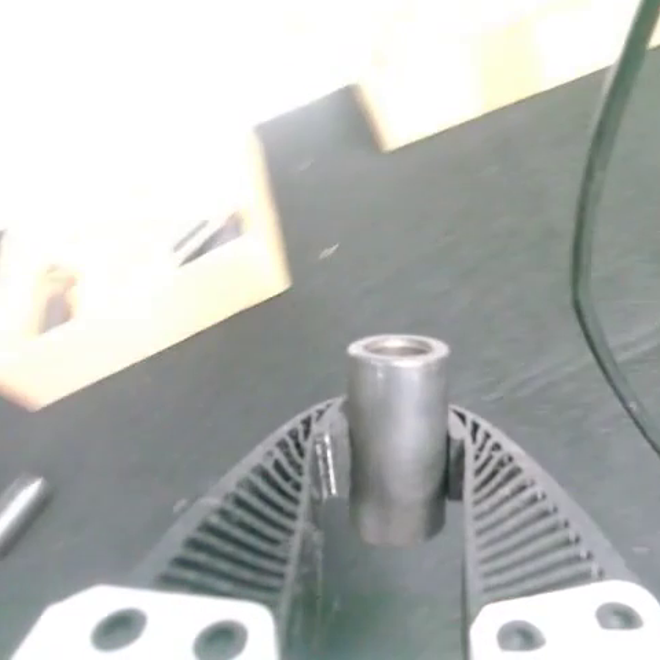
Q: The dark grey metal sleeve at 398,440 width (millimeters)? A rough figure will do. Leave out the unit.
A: 18
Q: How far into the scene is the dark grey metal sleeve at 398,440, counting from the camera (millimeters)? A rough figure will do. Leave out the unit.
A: 111
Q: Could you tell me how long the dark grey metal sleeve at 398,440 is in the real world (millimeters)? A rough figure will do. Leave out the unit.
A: 39
